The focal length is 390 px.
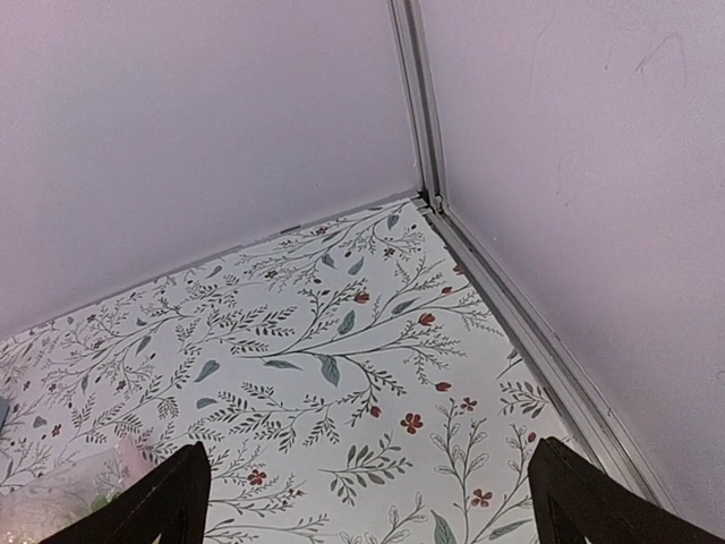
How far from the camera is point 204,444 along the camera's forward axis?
29.1cm

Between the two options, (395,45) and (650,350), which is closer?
(650,350)

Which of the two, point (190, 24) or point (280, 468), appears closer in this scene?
point (280, 468)

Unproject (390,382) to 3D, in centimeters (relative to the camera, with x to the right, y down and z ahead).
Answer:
(2.2, 9.2, 30.8)

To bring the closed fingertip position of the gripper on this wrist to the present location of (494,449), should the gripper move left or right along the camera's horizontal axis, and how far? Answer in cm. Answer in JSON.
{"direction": "right", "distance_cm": 9.1}

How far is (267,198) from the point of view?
1.692ft

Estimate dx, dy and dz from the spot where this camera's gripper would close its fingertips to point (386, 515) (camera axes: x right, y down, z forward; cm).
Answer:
(1.4, 11.2, 13.1)

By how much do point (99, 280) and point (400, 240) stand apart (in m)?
0.462

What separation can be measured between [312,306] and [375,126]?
0.260 m

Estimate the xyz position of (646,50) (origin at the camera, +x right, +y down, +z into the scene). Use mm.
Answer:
(146, -113, 140)

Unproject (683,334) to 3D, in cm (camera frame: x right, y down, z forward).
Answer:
(18.8, 3.8, 17.1)

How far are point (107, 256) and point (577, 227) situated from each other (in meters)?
0.592

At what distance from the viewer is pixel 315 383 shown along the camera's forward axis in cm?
32.2

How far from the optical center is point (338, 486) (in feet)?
0.809

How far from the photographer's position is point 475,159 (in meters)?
0.410

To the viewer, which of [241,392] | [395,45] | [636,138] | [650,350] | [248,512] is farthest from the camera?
[395,45]

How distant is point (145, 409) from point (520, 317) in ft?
1.224

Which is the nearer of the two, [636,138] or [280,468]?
[636,138]

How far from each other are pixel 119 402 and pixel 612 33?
1.702 feet

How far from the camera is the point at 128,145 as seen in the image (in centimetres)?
41.9

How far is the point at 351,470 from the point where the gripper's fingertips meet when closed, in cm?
18.6

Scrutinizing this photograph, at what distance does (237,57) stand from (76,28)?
21.8 cm

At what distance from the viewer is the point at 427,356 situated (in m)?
0.321

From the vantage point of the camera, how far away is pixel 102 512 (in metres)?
0.056

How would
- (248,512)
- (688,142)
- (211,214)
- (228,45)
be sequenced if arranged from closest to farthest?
(688,142)
(248,512)
(228,45)
(211,214)

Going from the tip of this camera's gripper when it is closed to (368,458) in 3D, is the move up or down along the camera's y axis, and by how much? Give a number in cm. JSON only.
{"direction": "down", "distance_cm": 8.5}

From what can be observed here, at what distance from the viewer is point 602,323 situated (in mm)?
250
